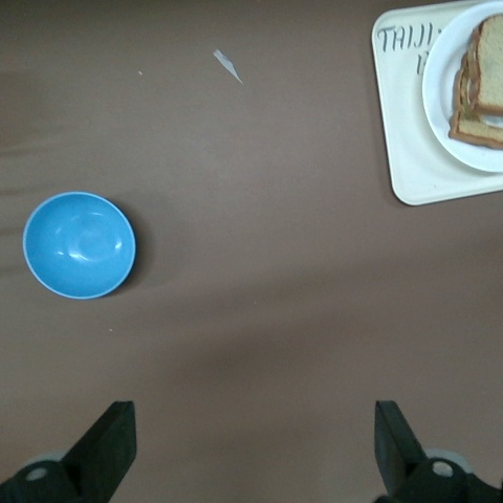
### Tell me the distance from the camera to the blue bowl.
54.6 centimeters.

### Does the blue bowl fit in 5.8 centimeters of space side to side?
No.

